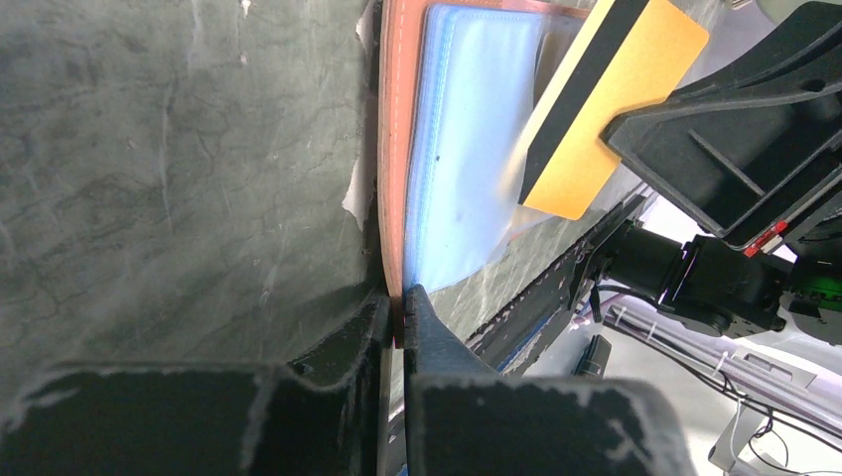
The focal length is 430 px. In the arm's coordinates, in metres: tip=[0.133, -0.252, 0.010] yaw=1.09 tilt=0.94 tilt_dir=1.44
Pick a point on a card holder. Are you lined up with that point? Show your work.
Card holder: at (475, 101)
Going straight down, the gripper lands at: (387, 283)
Gap right in the image ≈ 0.030 m
Gap up in the image ≈ 0.060 m
Image right, in the arm's axes = (cos(yaw), sin(yaw)) = (cos(1.09), sin(1.09)) = (0.462, 0.887)
Image up, in the arm's axes = (-sin(yaw), cos(yaw)) = (-0.887, 0.462)
Move = gap right × image right + gap up × image up = 0.030 × (0.462, 0.887) + 0.060 × (-0.887, 0.462) = (-0.039, 0.054) m
Target = tip + move = (0.133, -0.252) + (-0.039, 0.054) = (0.094, -0.198) m
Length of the move = √((-0.039)² + 0.054²) = 0.067 m
Lined up (within 0.02 m)? 0.067 ≥ 0.02, so no
